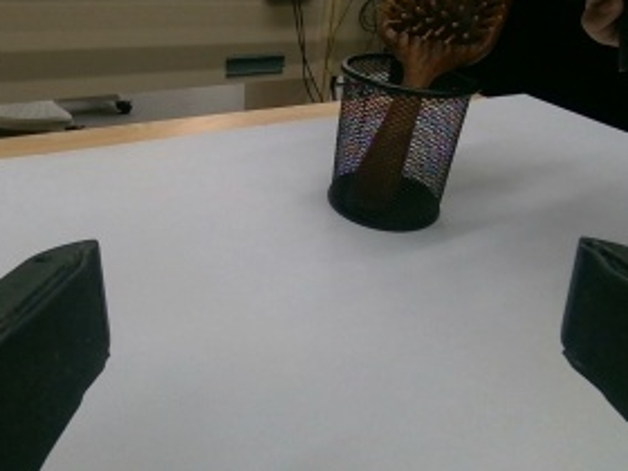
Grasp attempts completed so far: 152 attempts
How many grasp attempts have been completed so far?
152 attempts.
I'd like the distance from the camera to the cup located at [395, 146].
It's 0.306 m away.
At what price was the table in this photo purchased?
The purchase price of the table cannot be determined from the photo.
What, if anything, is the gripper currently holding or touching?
Nothing.
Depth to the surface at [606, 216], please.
Looks like 0.392 m.
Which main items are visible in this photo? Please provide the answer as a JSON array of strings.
["black mesh cup", "wooden hairbrush", "white tabletop", "black gripper fingers", "cables", "part of a hand"]
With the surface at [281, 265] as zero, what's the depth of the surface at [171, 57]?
Approximately 1.116 m.
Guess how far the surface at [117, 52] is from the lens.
1.318 m from the camera.
